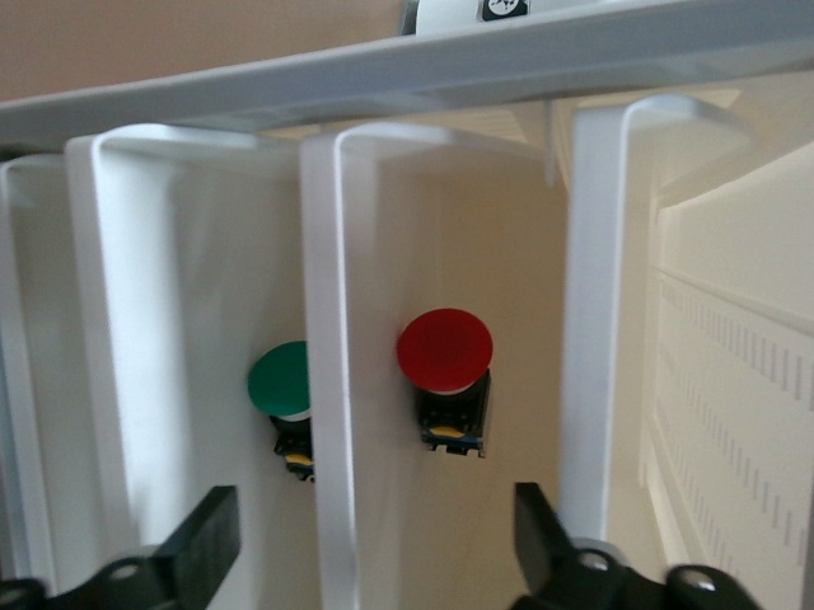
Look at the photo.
In the left-right direction, how far is the green-capped button near (x=277, y=378) from the fingers? Answer in a sentence. Answer: In the left-right direction, the green-capped button near (x=277, y=378) is displaced from the claw by 4.7 centimetres left.
sideways and vertical correction to aim the gripper at the red-capped button near (x=445, y=346)? Answer in a sentence. Answer: To line the gripper up with the red-capped button near (x=445, y=346), it should move 2.4 centimetres right and 4.5 centimetres up.
From the end effector's own viewpoint, up or down to point at the green-capped button near (x=277, y=378)? Answer in a sentence. Answer: To point right at the green-capped button near (x=277, y=378), the image-frame shift for the gripper is up.
How much reach is still needed along the approach axis to get level with the green-capped button near (x=277, y=378)? Answer in a sentence. Answer: The green-capped button near (x=277, y=378) lies ahead of the gripper tips, along the gripper axis, by 5.0 centimetres.
